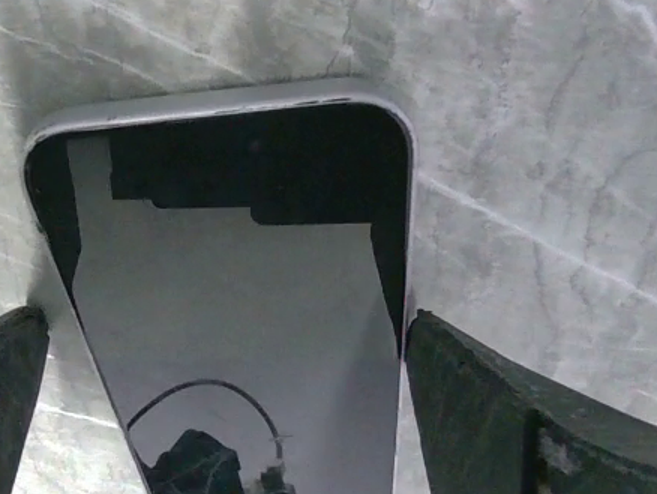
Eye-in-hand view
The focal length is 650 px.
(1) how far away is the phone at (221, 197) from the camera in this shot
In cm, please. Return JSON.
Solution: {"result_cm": 12.1}
